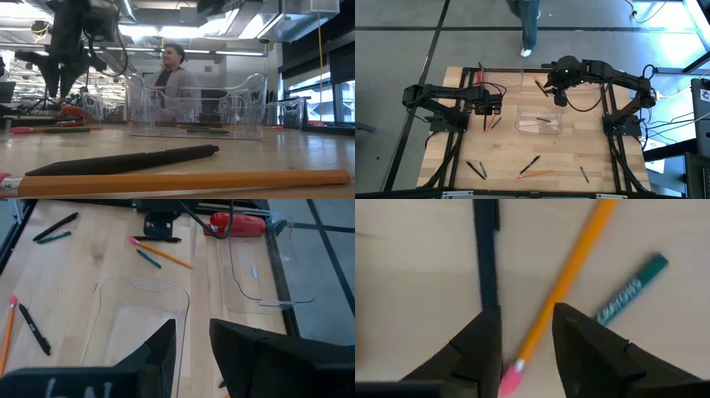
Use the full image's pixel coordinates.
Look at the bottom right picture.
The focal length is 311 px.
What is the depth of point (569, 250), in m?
0.172
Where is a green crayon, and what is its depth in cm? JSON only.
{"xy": [630, 290], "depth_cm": 17.4}
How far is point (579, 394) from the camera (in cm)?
7.8
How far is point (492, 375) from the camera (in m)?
0.081
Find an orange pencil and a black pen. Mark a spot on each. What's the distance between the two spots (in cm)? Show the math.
Orange pencil: pixel (599, 215), depth ~ 16.2 cm
Black pen: pixel (485, 234), depth ~ 16.8 cm
Offset in the image plane ~ 6.0 cm
Depth offset = 16.8 - 16.2 = 0.6 cm
Straight-line distance = sqrt(offset in the image plane**2 + depth offset**2) = sqrt(6.0**2 + 0.6**2) = 6.0 cm
